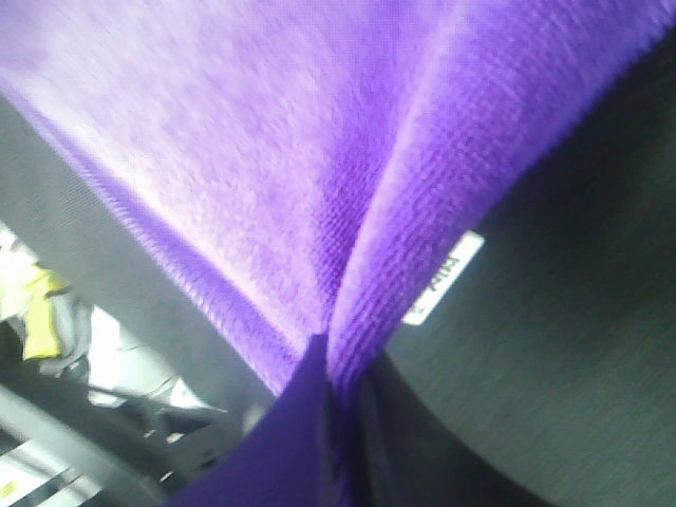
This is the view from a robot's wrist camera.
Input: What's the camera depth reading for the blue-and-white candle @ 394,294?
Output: no blue-and-white candle in view
Input: Locate the towel with one point.
Output: 276,138
Input: Checking: how far is the point at 238,73 from the point at 503,374?
Output: around 14.0 centimeters
Input: Can you tell how far the point at 439,484 is from the camera?
Output: around 6.4 centimeters
